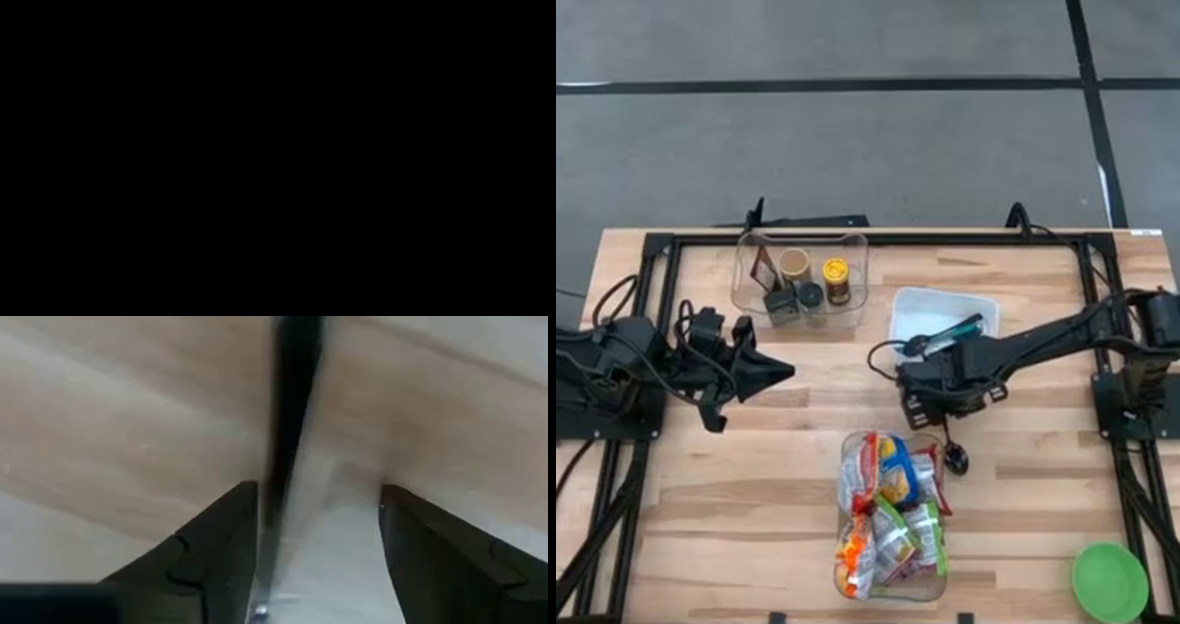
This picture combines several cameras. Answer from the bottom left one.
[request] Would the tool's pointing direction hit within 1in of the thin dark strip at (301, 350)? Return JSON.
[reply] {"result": false}
